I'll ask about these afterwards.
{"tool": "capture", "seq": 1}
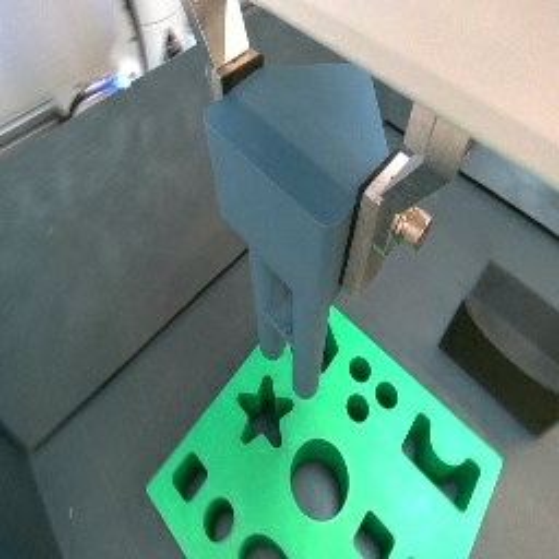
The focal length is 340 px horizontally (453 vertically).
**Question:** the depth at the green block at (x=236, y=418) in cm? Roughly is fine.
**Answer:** roughly 33 centimetres

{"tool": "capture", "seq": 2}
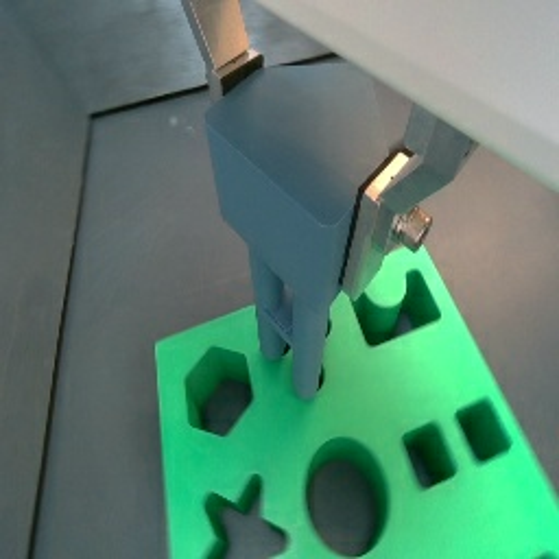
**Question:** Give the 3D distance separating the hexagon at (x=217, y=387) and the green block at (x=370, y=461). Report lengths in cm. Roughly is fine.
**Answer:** roughly 13 centimetres

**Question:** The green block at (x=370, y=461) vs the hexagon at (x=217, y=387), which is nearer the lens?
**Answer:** the green block

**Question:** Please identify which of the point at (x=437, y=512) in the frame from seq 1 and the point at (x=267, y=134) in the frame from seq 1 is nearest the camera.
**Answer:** the point at (x=267, y=134) in the frame from seq 1

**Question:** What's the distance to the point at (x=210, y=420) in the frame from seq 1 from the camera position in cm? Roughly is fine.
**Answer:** roughly 33 centimetres

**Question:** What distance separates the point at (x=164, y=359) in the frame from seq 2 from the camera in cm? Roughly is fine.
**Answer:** roughly 26 centimetres

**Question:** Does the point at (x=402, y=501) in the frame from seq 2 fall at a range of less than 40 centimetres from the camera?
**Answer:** yes

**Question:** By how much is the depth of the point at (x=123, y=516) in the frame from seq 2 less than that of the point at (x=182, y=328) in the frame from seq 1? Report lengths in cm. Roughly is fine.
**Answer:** 17 centimetres

